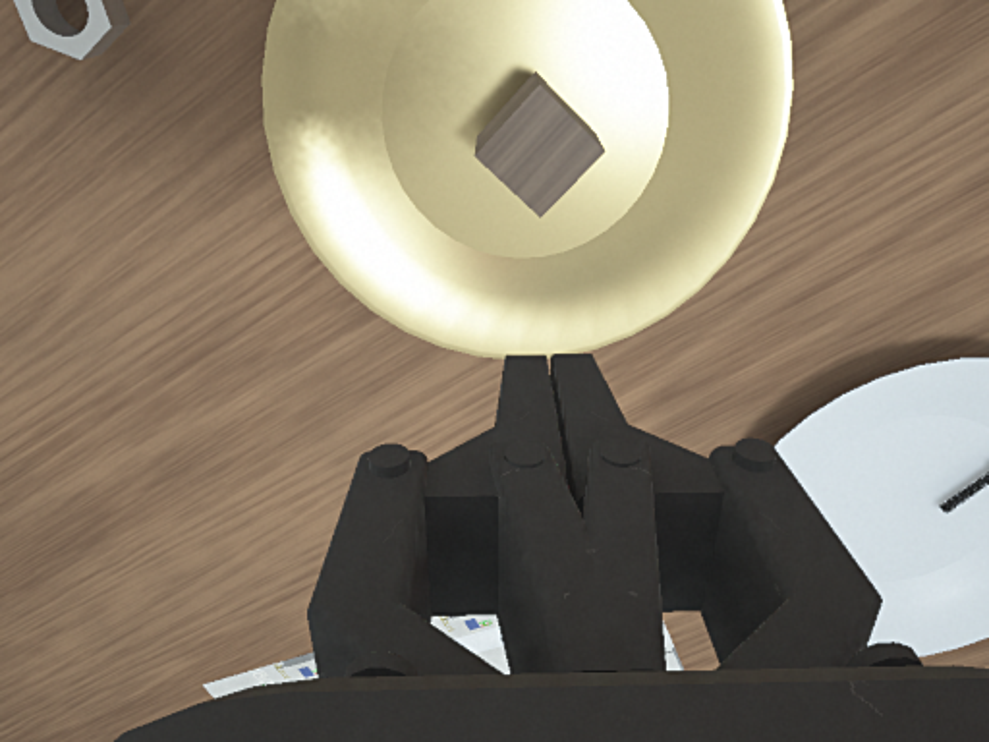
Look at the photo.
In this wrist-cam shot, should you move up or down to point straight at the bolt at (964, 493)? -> down
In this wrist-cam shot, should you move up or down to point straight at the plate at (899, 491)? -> down
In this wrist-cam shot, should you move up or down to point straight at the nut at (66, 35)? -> up
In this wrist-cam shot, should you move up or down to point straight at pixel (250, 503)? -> down
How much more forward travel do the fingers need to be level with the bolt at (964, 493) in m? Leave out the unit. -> 0.207
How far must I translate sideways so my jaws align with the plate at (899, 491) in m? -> right: 0.215
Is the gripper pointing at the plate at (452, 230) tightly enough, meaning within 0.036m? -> No
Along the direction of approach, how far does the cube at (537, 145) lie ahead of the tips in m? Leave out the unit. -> 0.184
